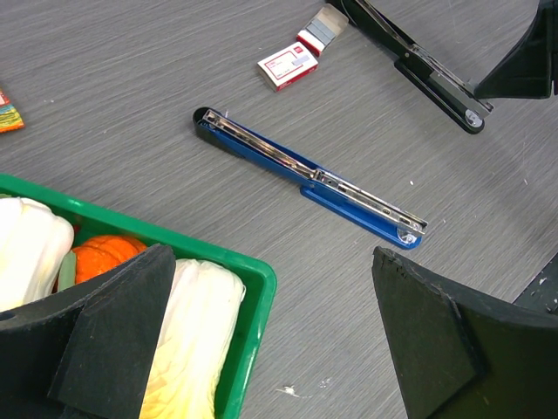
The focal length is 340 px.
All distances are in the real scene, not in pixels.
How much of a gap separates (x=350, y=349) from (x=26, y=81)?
1.408 feet

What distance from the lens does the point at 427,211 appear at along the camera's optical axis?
42.1 centimetres

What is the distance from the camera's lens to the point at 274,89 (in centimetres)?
41.3

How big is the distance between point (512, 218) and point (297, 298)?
1.045 ft

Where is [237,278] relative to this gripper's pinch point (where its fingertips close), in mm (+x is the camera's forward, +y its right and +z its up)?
(140, -32, -38)

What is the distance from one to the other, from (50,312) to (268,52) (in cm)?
41.9

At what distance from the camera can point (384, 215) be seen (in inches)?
14.92

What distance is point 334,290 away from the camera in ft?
1.196

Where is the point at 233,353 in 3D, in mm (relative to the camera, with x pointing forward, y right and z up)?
(280, -38, -116)

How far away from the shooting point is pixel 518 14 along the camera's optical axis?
578 mm

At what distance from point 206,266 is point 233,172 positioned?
13.1 cm

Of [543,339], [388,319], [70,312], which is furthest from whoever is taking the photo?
[388,319]

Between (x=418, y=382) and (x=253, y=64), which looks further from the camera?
(x=253, y=64)

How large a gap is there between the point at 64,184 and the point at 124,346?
0.286 meters

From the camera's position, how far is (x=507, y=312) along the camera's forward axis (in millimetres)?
78

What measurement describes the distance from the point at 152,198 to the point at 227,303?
0.144 m

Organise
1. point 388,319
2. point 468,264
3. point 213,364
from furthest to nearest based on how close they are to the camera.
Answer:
point 468,264 > point 213,364 > point 388,319

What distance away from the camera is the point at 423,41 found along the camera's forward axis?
503mm

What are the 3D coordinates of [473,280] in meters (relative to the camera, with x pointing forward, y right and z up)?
(0.410, 0.234, -0.084)

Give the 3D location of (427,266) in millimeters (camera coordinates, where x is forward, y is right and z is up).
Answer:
(400, 174, -65)

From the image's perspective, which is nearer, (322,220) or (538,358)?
(538,358)

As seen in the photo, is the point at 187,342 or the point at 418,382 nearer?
the point at 418,382

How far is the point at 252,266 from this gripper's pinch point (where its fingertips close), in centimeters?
14.2

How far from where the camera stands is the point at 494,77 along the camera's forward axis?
0.406m

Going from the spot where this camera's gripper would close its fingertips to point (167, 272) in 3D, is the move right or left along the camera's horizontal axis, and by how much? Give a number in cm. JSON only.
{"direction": "left", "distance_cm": 4.3}

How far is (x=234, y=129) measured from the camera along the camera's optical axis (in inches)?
14.11

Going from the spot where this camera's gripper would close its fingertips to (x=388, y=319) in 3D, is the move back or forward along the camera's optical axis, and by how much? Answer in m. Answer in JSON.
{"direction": "back", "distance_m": 0.020}
